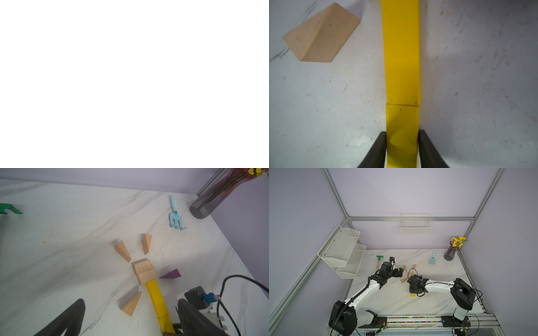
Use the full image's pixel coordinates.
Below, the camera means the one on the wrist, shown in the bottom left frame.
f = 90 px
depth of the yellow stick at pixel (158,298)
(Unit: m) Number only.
0.269
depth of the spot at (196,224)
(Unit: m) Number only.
0.492
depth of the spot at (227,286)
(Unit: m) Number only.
0.383
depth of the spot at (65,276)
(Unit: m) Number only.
0.232
